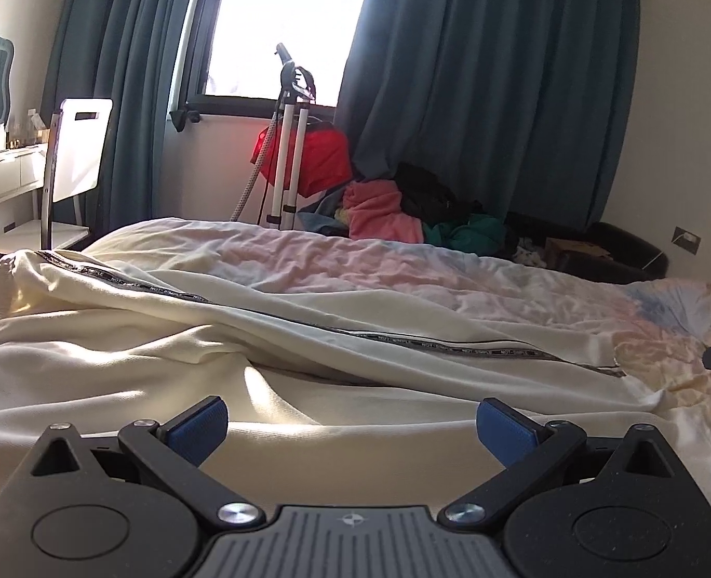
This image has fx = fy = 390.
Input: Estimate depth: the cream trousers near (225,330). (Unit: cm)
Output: 36.3
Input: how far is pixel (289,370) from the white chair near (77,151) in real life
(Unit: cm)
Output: 128.1
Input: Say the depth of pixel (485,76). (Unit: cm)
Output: 159.4
